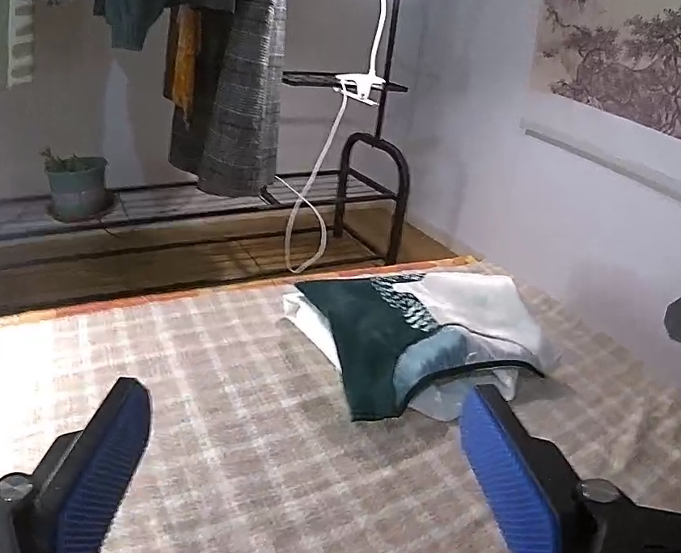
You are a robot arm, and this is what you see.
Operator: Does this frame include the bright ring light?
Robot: No.
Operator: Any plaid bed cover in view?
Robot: Yes.
